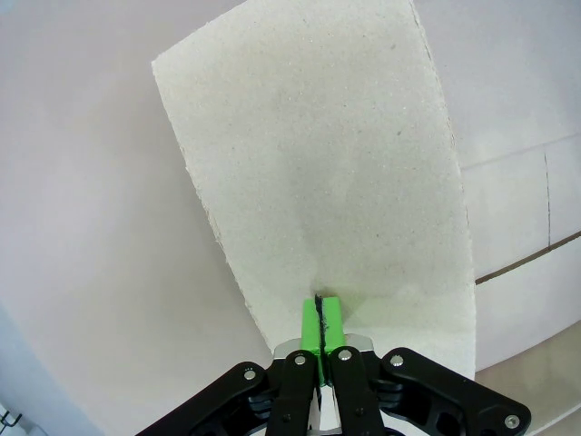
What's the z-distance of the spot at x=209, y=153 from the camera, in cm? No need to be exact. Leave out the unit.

15

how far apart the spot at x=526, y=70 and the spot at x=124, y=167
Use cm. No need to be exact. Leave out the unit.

31

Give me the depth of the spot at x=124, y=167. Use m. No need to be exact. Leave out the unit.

0.22

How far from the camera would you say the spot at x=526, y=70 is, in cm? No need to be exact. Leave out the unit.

18

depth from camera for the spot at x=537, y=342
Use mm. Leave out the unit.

259

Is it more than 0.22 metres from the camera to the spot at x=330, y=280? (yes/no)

No.

